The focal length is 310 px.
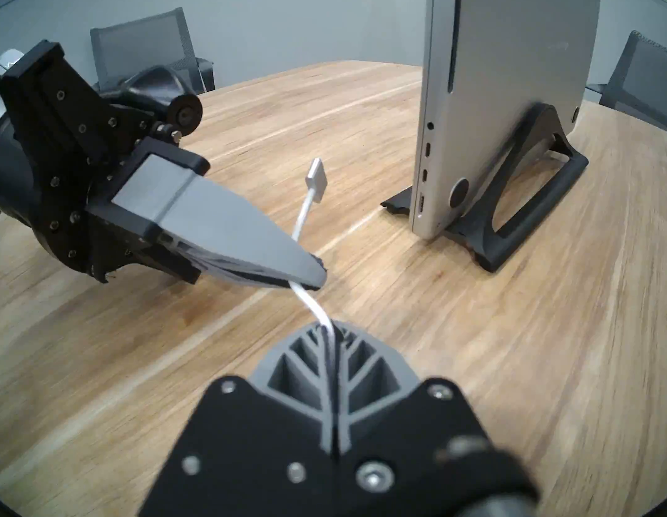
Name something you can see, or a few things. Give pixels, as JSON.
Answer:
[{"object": "cable", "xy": [305, 204]}]

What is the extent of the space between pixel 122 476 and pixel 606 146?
54.4 centimetres

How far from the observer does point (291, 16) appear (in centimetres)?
157.6

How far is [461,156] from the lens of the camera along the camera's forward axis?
0.162 meters

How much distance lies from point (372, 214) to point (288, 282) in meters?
0.130

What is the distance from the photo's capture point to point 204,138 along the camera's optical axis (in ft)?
1.208

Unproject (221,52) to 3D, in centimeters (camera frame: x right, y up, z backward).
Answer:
(-61.4, 111.9, -148.6)

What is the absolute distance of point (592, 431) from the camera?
11.3 centimetres

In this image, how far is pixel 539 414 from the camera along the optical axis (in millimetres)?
123

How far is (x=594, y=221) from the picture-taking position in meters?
0.218

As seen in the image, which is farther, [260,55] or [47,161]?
[260,55]

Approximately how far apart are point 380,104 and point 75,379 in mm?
466

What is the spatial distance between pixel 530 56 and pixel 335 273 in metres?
0.185

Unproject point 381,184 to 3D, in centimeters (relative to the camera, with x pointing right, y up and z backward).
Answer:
(4.3, 6.6, -26.6)

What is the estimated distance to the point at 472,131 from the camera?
0.514 feet

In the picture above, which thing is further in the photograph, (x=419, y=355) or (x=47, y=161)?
(x=419, y=355)

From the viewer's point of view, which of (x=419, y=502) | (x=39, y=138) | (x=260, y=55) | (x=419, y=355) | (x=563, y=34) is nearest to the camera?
(x=419, y=502)

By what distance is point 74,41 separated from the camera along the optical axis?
1.040 m
